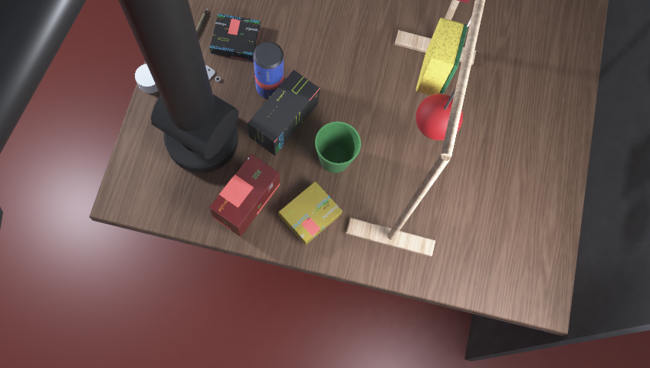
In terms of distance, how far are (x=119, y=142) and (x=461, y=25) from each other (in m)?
0.669

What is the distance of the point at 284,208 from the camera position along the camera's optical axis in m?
1.210

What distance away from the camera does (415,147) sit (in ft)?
4.225

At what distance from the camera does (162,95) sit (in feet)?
3.327

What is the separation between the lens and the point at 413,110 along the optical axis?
4.298 ft

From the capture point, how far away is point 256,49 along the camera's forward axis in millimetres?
1180

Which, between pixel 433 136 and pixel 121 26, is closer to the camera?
pixel 433 136

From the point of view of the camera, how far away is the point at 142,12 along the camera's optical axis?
763 millimetres

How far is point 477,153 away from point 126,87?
1.194 m

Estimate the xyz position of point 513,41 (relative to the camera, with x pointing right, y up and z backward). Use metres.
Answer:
(0.380, 0.289, -1.369)

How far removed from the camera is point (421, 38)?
1.344 meters

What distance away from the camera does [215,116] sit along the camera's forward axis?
1116 mm

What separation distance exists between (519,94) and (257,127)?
525mm

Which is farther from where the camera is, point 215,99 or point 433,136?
point 215,99

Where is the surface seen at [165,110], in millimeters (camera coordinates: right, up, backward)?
(-265, 122, -1122)

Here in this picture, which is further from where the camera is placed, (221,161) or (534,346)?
(534,346)

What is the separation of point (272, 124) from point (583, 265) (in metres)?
0.607
